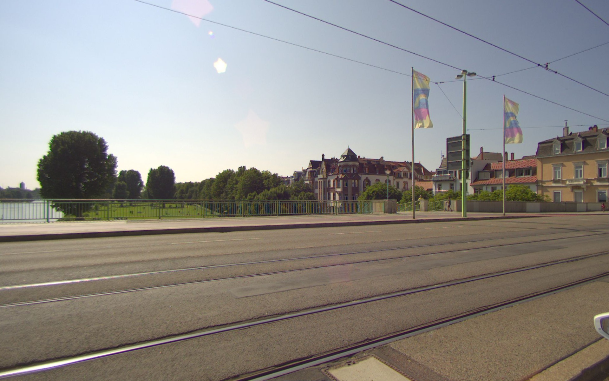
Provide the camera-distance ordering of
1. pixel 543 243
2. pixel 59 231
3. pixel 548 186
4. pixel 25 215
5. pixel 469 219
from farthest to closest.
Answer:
pixel 548 186, pixel 469 219, pixel 25 215, pixel 59 231, pixel 543 243

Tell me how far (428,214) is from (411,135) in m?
5.76

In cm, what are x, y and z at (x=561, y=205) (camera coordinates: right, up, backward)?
(3145, -149, -3861)

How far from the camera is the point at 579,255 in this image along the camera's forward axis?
24.8ft

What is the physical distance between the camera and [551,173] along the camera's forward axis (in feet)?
164

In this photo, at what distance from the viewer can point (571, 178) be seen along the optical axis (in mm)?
46747

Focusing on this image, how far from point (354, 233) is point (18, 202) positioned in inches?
611

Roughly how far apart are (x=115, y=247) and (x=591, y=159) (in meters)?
59.2

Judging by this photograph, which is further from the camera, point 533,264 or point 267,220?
point 267,220

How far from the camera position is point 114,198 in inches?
649

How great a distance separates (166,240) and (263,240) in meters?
3.15

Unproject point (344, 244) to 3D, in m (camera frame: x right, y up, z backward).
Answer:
(1.05, -1.38, -8.67)

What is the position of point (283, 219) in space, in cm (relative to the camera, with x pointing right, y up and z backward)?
(-130, -138, -1699)

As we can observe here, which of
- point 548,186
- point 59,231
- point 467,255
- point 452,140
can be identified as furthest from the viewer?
point 548,186

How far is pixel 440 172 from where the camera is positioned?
226ft

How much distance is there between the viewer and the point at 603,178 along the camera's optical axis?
143ft

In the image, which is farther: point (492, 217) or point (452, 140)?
point (452, 140)

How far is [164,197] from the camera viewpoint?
17732mm

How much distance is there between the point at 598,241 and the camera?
9.94 metres

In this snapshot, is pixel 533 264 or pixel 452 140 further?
pixel 452 140

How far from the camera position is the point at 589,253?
26.0 ft

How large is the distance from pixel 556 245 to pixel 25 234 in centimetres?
1699

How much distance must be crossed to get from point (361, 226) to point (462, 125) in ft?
47.3
